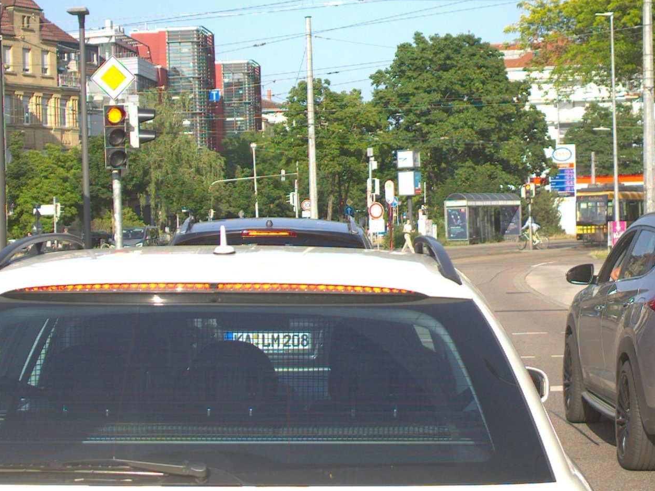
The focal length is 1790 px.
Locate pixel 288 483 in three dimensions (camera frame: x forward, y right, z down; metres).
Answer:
(3.37, -0.07, 0.45)

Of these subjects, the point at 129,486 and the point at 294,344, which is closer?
the point at 129,486

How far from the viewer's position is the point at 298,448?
138 inches

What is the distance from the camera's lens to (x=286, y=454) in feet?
11.4

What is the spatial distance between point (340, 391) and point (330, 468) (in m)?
0.22

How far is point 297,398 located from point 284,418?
0.51ft

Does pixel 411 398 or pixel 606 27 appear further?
pixel 606 27

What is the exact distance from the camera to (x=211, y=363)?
11.5 ft

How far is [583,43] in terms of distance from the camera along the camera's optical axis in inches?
2748

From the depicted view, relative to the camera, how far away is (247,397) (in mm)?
3478

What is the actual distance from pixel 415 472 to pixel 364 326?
425mm

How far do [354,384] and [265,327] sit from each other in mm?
229

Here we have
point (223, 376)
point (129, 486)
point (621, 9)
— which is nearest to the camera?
point (129, 486)

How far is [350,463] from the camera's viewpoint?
3759mm

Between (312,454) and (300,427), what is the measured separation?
12 cm

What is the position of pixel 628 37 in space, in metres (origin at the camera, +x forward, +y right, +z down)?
(70.90, 11.94, -8.20)

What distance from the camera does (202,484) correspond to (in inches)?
131

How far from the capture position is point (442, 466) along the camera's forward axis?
10.9ft

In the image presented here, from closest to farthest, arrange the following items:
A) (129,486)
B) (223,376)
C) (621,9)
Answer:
1. (129,486)
2. (223,376)
3. (621,9)

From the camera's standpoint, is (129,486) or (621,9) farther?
(621,9)

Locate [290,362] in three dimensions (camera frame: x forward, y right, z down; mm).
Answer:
(3484, -72, 227)

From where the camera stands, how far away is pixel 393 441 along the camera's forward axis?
3.66 m

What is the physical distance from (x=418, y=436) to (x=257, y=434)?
0.31 metres
